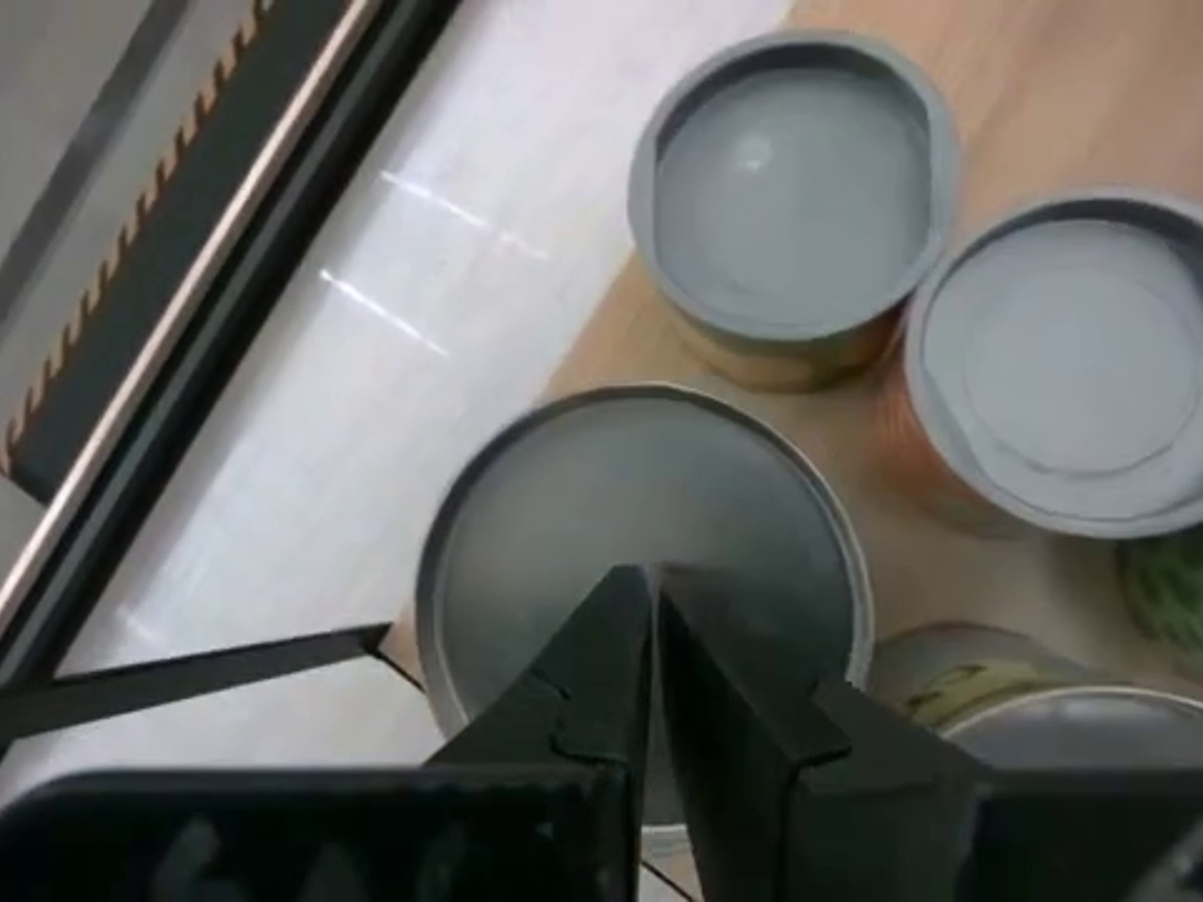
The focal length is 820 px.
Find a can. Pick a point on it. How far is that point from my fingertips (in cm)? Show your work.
Where the fingertips would meet: pixel (654, 600), depth: about 11.0 cm
Can: pixel (790, 184), depth: about 16.8 cm
Forward = object depth - fingertip depth = 16.8 - 11.0 = 5.8 cm
Right of the fingertips: about 3.4 cm
Down from the fingertips: about -7.6 cm
Distance = sqrt(forward^2 + right^2 + down^2) = sqrt(5.8^2 + 3.4^2 + (-7.6)^2) = 10.1 cm
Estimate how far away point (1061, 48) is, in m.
0.20
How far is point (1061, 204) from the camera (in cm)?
14.9
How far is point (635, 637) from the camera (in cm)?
8.2
